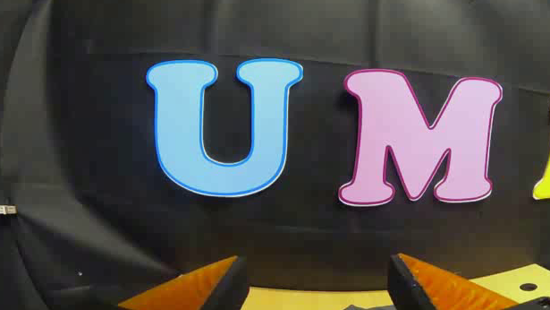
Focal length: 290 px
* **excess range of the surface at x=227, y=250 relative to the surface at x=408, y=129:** 4in
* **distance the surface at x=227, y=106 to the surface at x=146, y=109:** 8in
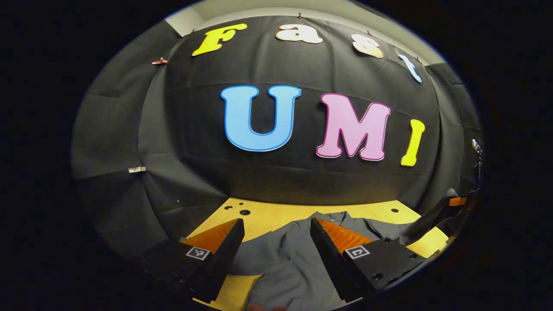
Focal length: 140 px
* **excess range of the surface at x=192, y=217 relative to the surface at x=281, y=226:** 4in
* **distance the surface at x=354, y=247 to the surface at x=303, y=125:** 21in
